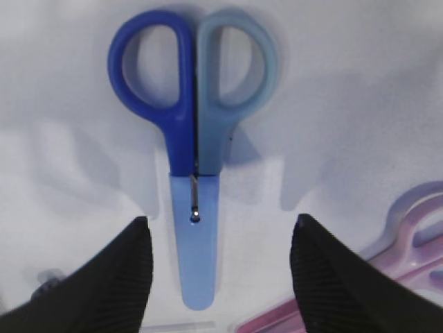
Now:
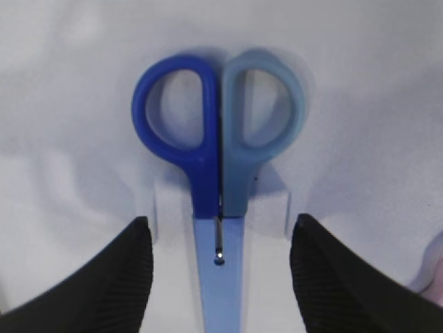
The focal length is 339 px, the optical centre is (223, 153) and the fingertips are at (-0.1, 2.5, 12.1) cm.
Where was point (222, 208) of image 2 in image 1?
[197, 167]
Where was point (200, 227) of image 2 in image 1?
[176, 184]
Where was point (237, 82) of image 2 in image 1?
[212, 40]
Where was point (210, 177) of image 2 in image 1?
[186, 135]
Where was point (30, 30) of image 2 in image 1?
out of view
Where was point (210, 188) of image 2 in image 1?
[186, 146]
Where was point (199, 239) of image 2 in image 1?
[176, 197]
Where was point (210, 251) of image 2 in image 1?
[186, 209]
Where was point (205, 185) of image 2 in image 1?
[181, 143]
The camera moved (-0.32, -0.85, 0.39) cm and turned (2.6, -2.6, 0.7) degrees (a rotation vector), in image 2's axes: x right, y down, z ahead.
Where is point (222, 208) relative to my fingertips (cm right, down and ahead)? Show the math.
Same point in image 1: (197, 167)
Lens distortion: small
With the camera's turn undone = (197, 167) rotated by (-2.6, 2.6, -0.7) degrees = (213, 183)
Parallax in y = 183 - 208 = -25 px
Pixels from centre = 183 - 153 = 30 px
Depth = (focal length × move down - pixels from centre × move ahead) / parallax = (339 × (-0.85) - 30 × 0.39) / (-25) = (-288.15 - 11.7) / (-25) = -299.85 / (-25) = 12.0 cm
Right of the camera = (x - centre x) × depth / focal length = (222 - 223) × 12.0 / 339 = 0.0 cm
Down from the camera = (y - centre y) × depth / focal length = (208 - 153) × 12.0 / 339 = 1.9 cm
From the fingertips = (right, down, depth) - fingertips = (0.0, 1.9, 12.0) - (-0.1, 2.5, 12.1) = (0.1, -0.6, -0.1) cm
Is that point where the fingertips would close? yes
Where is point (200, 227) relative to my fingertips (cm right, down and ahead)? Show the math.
Same point in image 1: (176, 184)
Lens distortion: small
With the camera's turn undone = (176, 184) rotated by (-2.6, 2.6, -0.7) degrees = (192, 200)
Parallax in y = 200 - 227 = -27 px
Pixels from centre = 200 - 153 = 47 px
Depth = (focal length × move down - pixels from centre × move ahead) / parallax = (339 × (-0.85) - 47 × 0.39) / (-27) = (-288.15 - 18.33) / (-27) = -306.48 / (-27) = 11.4 cm
Right of the camera = (x - centre x) × depth / focal length = (200 - 223) × 11.4 / 339 = -0.8 cm
Down from the camera = (y - centre y) × depth / focal length = (227 - 153) × 11.4 / 339 = 2.5 cm
From the fingertips = (right, down, depth) - fingertips = (-0.8, 2.5, 11.4) - (-0.1, 2.5, 12.1) = (-0.7, 0.0, -0.7) cm
Is that point where the fingertips would close? yes
